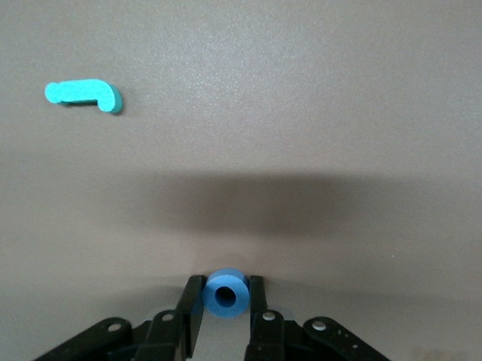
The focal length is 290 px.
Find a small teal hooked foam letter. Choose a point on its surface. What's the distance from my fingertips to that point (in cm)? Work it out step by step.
Where the fingertips would meet: at (225, 293), depth ≈ 16.4 cm
Small teal hooked foam letter: at (84, 90), depth ≈ 13.5 cm
Forward = object depth - fingertip depth = 13.5 - 16.4 = -2.9 cm
Right of the fingertips ≈ -6.3 cm
Down from the fingertips ≈ -10.6 cm
Total distance = √(forward² + right² + down²) = √((-2.9)² + (-6.3)² + (-10.6)²) = 12.7 cm
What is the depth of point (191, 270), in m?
0.155
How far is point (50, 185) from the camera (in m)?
0.150
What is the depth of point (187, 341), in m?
0.126
